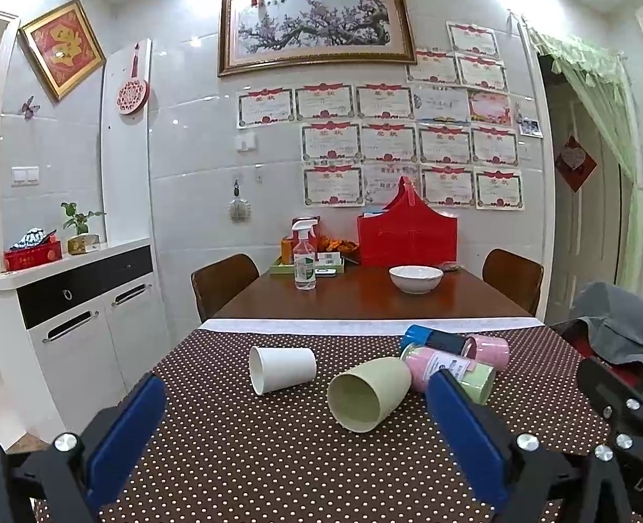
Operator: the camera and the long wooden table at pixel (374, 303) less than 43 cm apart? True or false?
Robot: false
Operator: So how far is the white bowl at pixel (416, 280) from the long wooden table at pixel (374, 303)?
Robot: A straight line from the white bowl at pixel (416, 280) to the long wooden table at pixel (374, 303) would be 14.5 cm long.
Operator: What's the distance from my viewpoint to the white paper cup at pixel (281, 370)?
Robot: The white paper cup at pixel (281, 370) lies at roughly 42.9 cm from the camera.
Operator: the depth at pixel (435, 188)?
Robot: The distance from the camera to pixel (435, 188) is 139.8 cm.
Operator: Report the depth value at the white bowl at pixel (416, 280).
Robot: The white bowl at pixel (416, 280) appears at a camera distance of 87.8 cm.
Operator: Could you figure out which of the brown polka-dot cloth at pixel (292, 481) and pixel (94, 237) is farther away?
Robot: Of the brown polka-dot cloth at pixel (292, 481) and pixel (94, 237), the one sitting further away is pixel (94, 237).
